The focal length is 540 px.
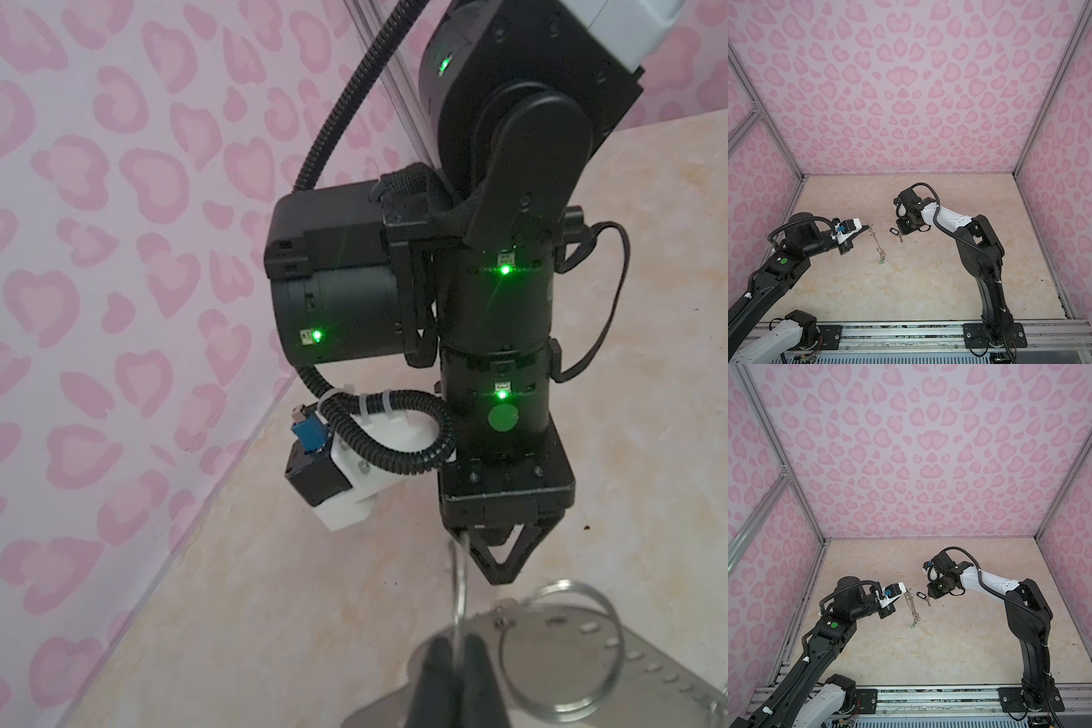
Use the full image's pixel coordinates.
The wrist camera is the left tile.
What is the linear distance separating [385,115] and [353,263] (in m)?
0.696

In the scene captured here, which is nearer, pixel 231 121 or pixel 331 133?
pixel 331 133

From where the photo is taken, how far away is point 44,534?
54.8 centimetres

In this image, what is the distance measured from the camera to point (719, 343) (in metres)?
0.395

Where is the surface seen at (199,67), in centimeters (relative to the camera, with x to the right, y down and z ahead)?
(-17.7, -30.9, 63.7)

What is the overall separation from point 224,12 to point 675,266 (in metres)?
0.569

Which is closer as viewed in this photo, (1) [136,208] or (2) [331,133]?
(2) [331,133]

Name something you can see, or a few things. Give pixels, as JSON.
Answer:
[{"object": "flat grey D-shaped keyring", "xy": [652, 703]}]

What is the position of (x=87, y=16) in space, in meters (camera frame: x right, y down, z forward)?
(-0.256, -0.310, 0.561)

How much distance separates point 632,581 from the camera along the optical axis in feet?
1.067

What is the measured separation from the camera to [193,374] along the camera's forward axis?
25.25 inches

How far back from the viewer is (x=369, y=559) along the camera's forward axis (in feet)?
1.492

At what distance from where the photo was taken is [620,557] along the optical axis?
0.339 m

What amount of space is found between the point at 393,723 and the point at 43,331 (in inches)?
17.08

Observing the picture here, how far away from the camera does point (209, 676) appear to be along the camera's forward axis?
1.541ft

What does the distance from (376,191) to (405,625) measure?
0.299 meters

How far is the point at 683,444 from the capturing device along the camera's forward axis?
1.186ft

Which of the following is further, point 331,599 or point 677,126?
point 677,126
